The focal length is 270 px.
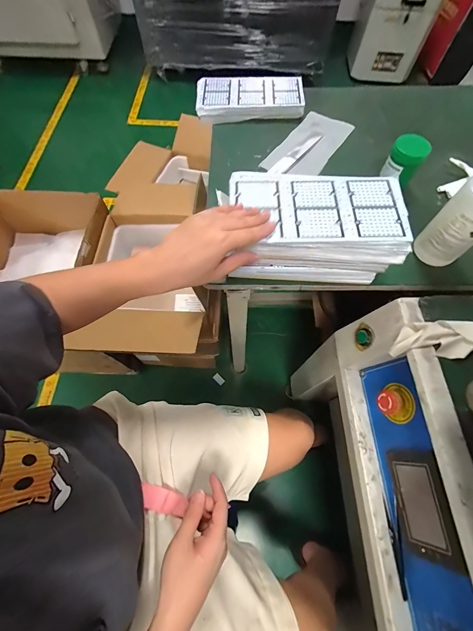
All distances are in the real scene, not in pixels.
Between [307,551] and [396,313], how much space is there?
2.751ft

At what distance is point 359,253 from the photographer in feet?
1.276

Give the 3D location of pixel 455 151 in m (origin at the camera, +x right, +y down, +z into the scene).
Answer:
(0.482, -0.360, 0.598)

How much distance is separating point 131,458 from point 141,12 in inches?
99.69

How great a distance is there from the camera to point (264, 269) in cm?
44.7

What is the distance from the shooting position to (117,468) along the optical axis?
0.413 metres

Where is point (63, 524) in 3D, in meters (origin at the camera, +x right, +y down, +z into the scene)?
(-0.152, 0.184, 0.239)

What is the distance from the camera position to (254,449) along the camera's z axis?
0.501 meters

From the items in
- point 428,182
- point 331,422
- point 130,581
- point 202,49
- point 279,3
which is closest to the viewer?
point 130,581

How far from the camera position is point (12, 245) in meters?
0.915

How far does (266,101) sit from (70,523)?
82.1cm

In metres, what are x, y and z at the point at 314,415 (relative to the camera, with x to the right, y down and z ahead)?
(0.280, 0.358, 0.972)

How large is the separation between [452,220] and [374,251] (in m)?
0.138

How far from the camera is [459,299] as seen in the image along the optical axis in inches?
16.66

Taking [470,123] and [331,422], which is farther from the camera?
[331,422]

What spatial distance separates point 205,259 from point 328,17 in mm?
2270

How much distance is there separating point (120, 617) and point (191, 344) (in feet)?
1.271

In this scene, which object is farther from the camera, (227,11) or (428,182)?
(227,11)

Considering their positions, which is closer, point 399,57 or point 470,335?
point 470,335

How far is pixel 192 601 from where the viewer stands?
0.987 feet

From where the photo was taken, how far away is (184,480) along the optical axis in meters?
0.468

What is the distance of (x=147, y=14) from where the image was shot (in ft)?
5.675

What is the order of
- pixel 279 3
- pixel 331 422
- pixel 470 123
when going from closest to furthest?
pixel 470 123 → pixel 331 422 → pixel 279 3
